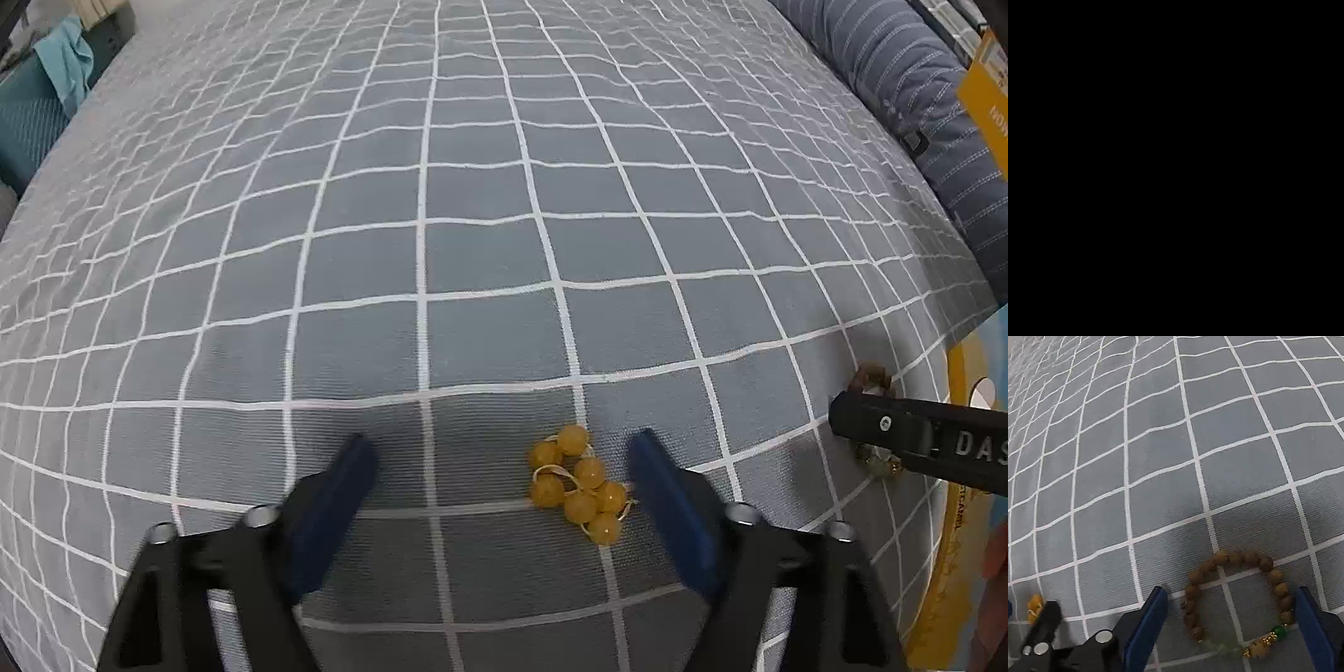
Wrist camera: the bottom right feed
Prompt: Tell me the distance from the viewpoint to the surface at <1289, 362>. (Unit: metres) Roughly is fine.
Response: 0.15 m from the camera.

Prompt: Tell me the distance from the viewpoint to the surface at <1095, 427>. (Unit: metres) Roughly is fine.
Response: 0.19 m from the camera.

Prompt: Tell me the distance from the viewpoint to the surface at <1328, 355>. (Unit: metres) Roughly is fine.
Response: 0.14 m from the camera.

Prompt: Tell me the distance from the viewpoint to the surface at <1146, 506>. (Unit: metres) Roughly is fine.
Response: 0.14 m from the camera.

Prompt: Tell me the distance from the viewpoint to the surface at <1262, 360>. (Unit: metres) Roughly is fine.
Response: 0.16 m from the camera.

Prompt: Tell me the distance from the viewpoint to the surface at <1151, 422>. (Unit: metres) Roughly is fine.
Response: 0.16 m from the camera.

